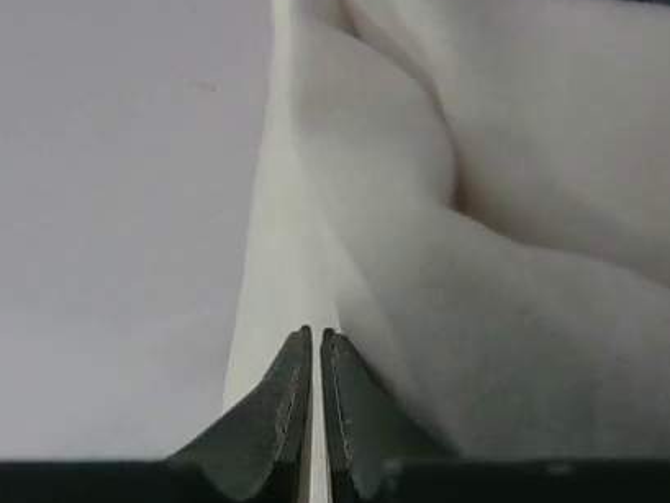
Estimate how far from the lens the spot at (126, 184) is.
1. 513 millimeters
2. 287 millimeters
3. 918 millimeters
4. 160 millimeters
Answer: 1
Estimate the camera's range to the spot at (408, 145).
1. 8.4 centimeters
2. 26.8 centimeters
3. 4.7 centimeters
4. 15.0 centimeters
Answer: 4
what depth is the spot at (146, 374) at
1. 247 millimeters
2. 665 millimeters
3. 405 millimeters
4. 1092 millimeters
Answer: 2
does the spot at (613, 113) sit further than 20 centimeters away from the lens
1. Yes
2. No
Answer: 2
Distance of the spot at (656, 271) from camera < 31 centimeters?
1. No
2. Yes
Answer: 2
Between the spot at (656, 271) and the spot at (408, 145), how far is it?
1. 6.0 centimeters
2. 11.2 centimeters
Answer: 1
